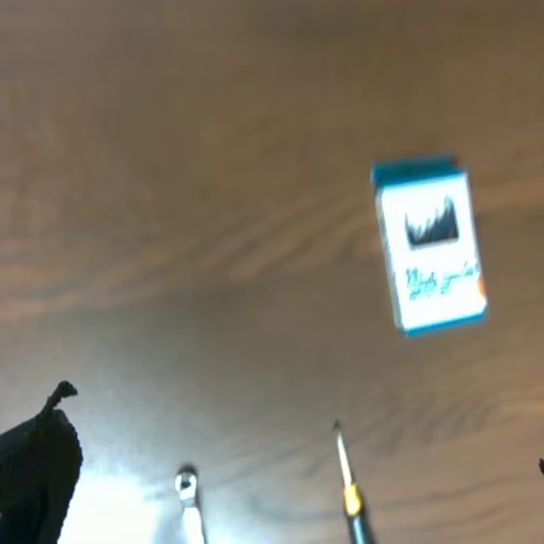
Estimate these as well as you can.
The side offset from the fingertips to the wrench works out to 4.0 inches to the left.
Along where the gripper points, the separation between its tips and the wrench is 8.8 inches.
